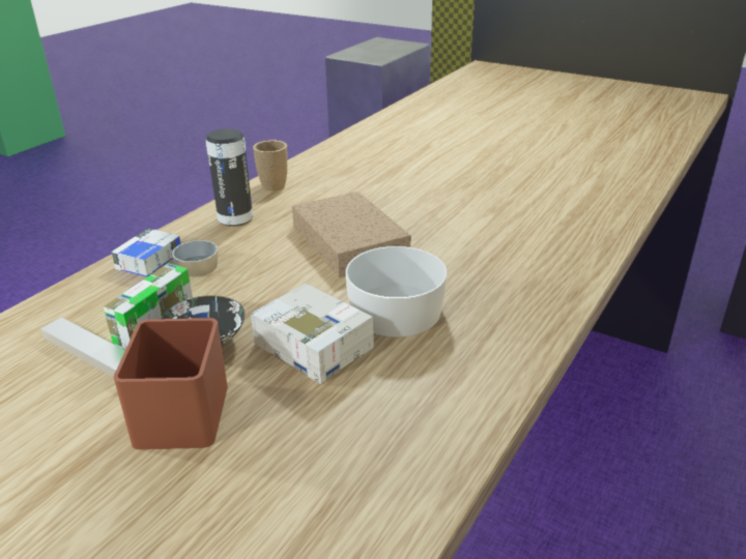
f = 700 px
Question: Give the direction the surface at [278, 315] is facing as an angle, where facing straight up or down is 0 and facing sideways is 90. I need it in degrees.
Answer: 0

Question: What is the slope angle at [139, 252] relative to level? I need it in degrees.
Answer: 0

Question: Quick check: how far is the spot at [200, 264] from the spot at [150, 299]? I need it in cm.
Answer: 13.7

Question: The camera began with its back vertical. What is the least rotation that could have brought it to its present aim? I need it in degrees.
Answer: 32

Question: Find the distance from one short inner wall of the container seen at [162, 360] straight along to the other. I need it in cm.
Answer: 8.7

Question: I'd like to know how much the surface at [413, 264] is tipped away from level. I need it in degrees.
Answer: 87

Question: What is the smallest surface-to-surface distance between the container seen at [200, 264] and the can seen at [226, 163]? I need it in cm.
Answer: 8.7

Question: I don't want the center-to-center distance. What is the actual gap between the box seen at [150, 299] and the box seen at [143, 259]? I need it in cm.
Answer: 8.3

